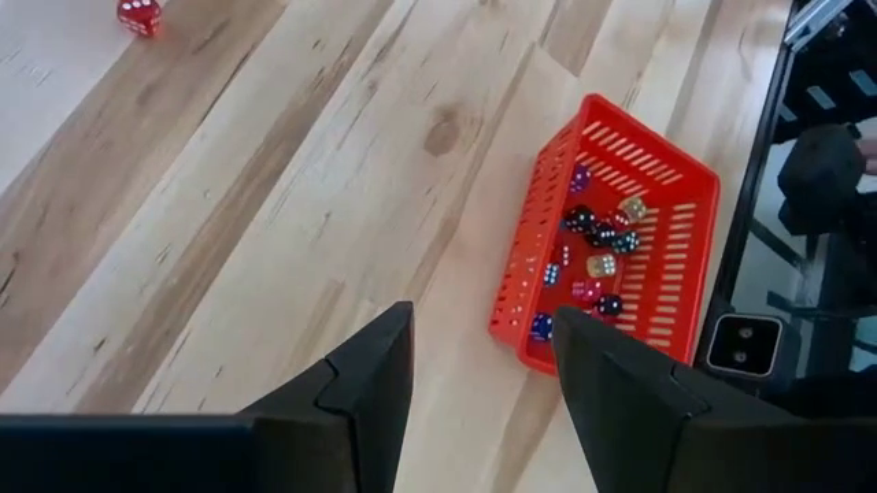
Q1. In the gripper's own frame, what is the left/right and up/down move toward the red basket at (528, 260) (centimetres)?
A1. Right by 3.6 cm / down by 3.2 cm.

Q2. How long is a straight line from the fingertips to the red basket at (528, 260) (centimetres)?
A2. 13.5 cm.

